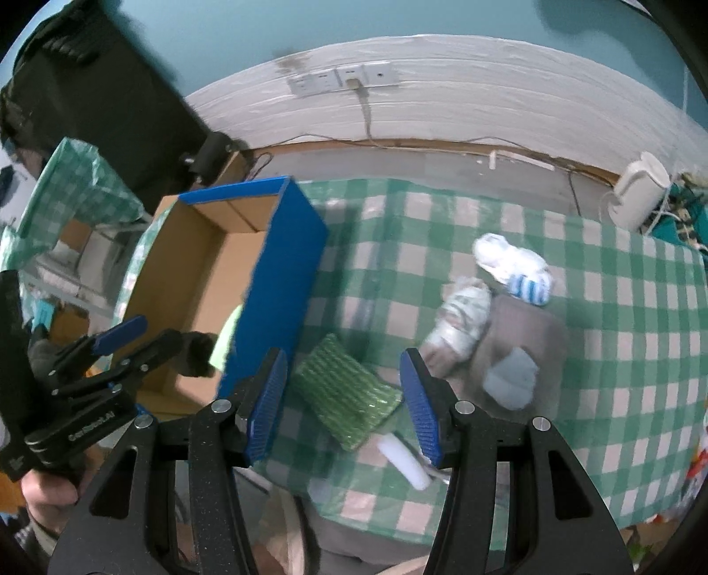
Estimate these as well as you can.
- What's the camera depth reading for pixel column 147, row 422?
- about 2.4 inches
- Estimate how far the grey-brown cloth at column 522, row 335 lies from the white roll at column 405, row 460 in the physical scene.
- about 6.7 inches
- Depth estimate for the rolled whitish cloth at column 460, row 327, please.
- about 8.9 inches
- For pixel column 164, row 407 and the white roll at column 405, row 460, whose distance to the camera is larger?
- pixel column 164, row 407
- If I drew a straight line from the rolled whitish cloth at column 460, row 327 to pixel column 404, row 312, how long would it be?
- about 2.8 inches
